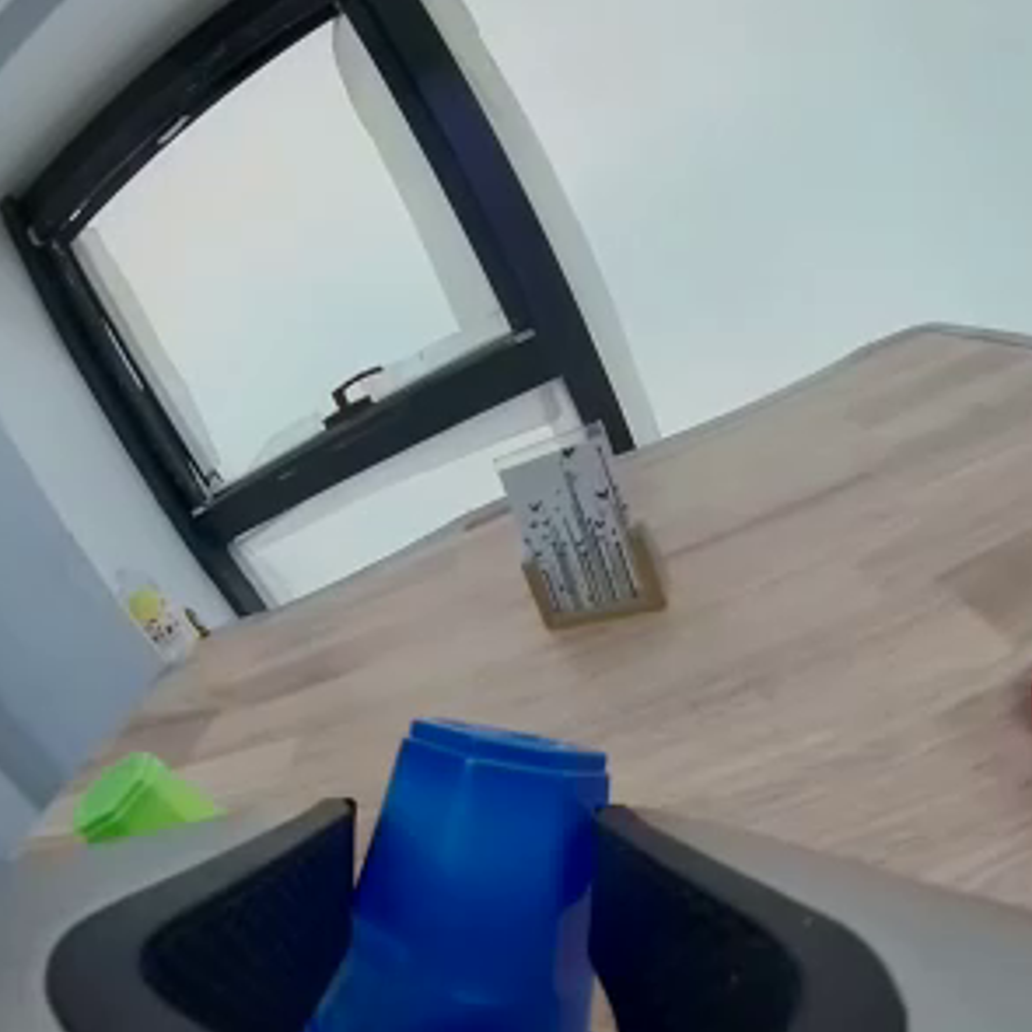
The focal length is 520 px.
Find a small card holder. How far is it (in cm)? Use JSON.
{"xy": [582, 536], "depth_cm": 39.4}
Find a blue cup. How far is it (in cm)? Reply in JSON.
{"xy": [467, 907], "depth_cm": 8.5}
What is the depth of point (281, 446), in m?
1.115
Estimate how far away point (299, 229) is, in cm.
91.5
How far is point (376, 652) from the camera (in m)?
0.541
